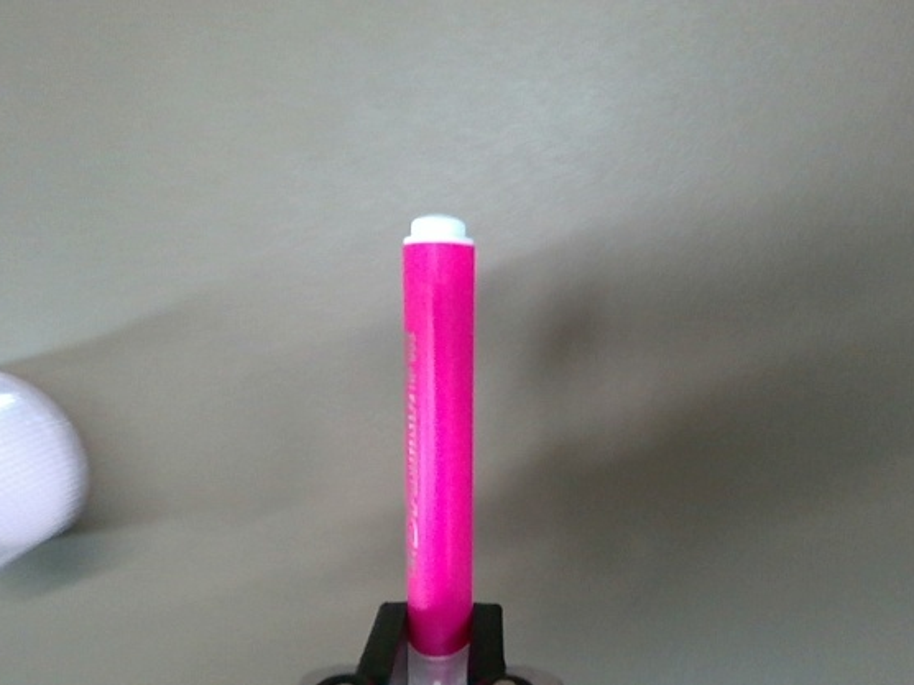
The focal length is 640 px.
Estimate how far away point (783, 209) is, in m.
0.207
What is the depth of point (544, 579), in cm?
26.1
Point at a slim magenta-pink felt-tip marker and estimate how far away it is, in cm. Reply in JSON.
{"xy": [438, 250], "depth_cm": 12.4}
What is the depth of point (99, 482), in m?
0.271
